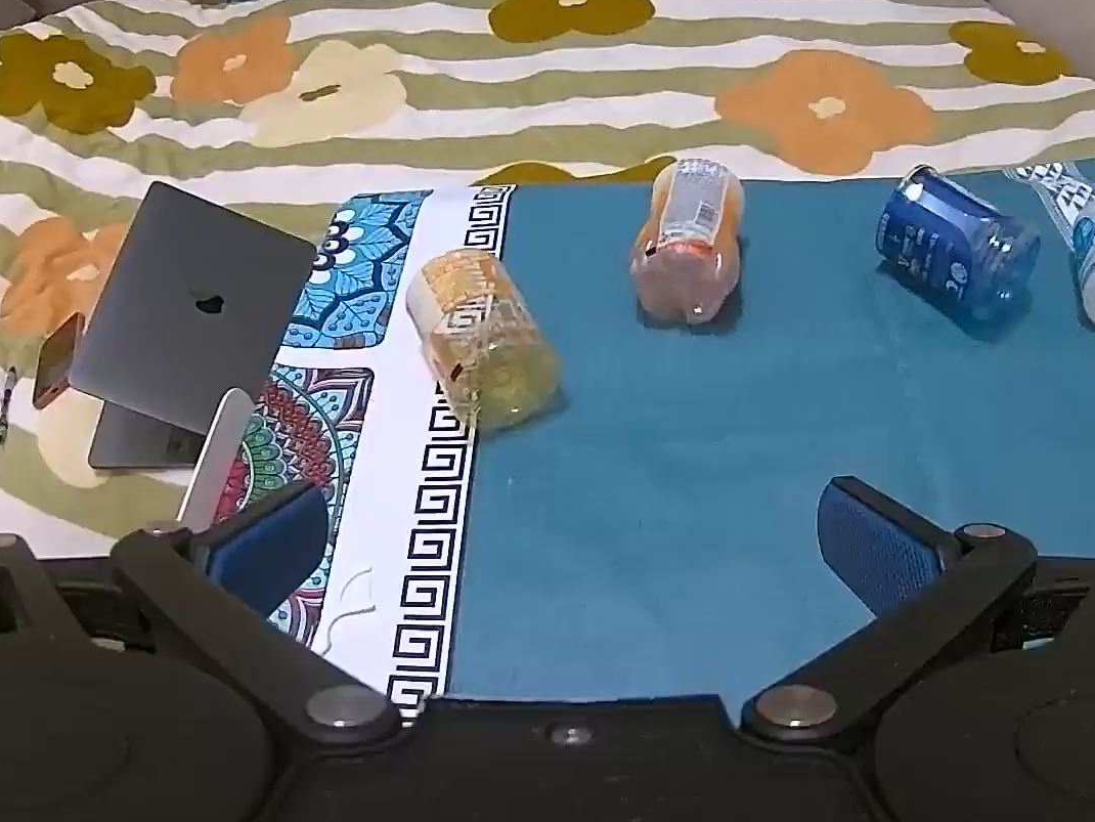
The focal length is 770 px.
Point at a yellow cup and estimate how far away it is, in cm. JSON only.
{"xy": [485, 347], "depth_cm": 35.7}
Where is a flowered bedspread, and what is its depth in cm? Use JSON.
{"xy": [689, 52], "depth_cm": 98.9}
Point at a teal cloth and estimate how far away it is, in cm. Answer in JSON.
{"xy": [670, 484], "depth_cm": 34.5}
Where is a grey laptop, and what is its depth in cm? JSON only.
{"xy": [193, 299], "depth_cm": 64.2}
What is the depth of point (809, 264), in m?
0.440
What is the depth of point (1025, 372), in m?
0.364
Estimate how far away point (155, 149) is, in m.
0.976
